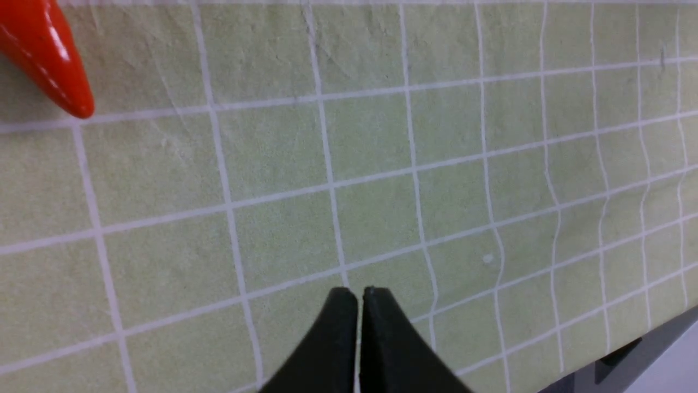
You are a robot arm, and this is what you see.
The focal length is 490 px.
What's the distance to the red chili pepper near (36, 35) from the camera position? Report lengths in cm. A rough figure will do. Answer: 15 cm.
